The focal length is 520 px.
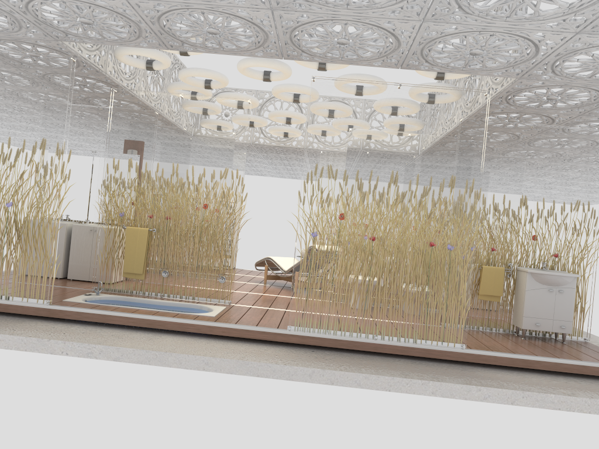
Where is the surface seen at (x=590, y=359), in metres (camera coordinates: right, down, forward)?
(2.97, 1.38, 5.29)

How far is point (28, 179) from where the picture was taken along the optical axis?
5401 mm

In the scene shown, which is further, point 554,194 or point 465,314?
point 554,194

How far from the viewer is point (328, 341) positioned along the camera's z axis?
17.3ft

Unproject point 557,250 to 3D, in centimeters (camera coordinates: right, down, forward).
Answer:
(316, 32, 637)

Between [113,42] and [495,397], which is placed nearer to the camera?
[495,397]

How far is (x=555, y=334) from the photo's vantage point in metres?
6.31

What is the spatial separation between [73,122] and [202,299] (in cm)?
363

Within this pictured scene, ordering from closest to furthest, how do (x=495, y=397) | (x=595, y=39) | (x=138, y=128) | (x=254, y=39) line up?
(x=595, y=39), (x=495, y=397), (x=254, y=39), (x=138, y=128)

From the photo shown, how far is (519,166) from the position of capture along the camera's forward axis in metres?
6.40

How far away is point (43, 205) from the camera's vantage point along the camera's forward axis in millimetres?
5392

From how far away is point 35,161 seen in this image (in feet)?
17.7

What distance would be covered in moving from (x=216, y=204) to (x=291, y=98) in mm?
2427

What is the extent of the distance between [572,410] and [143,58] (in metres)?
7.25

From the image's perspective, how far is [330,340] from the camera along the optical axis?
5.26 m

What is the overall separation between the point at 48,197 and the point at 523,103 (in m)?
5.48

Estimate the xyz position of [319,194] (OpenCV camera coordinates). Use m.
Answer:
(0.20, -0.30, 5.26)

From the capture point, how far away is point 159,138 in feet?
21.7

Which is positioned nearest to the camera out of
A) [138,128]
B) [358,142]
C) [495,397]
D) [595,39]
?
[595,39]

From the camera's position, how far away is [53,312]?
539 centimetres

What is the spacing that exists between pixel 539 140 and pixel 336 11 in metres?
3.56

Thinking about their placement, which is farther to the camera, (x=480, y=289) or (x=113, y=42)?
(x=480, y=289)

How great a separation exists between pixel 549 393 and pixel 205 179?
14.6ft
